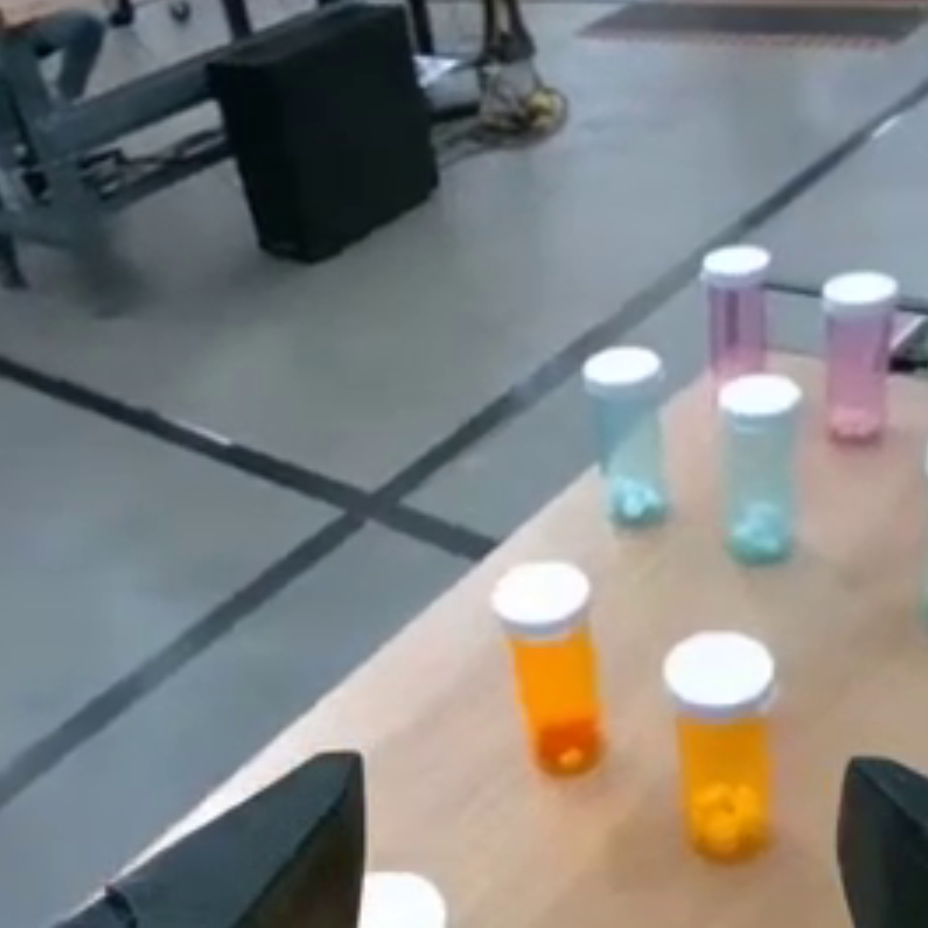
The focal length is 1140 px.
> Please report the distance between the lens and the yellow medicine bottle at 719,674.
27.2 centimeters
> Please report the distance between the lens and the cap at 541,593.
30.5 centimeters
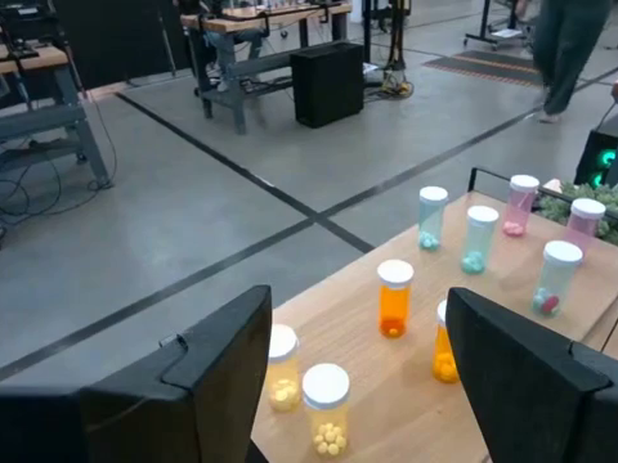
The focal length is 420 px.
> Please report the distance between the lens and the white cap at 325,383.
22.8 centimeters
> Please report the distance between the lens and the pink bottle at 523,181.
41.8 centimeters
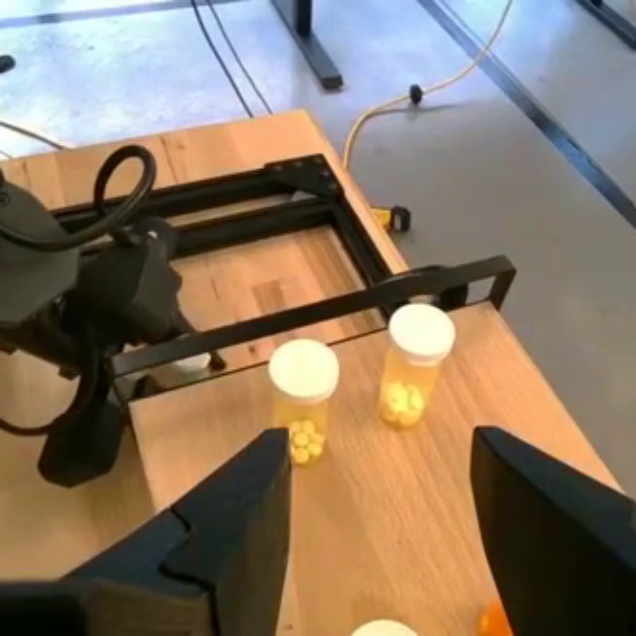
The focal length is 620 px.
> Please report the distance between the lens and the bottle at 420,324.
24.8 centimeters
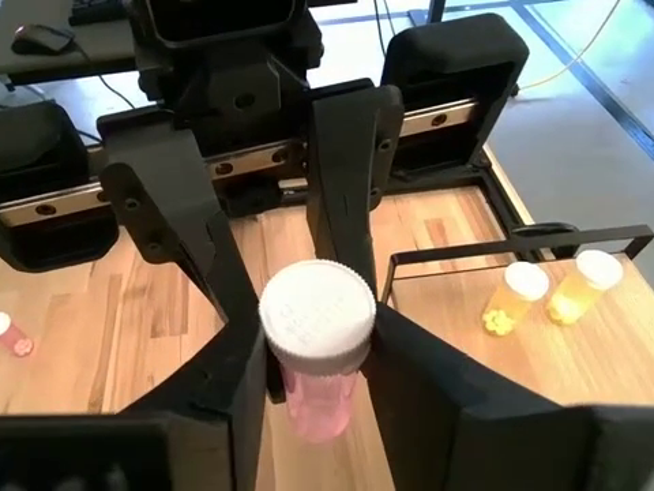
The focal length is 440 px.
> Please report the distance between the lens and the white cap at 316,307.
9.8 centimeters
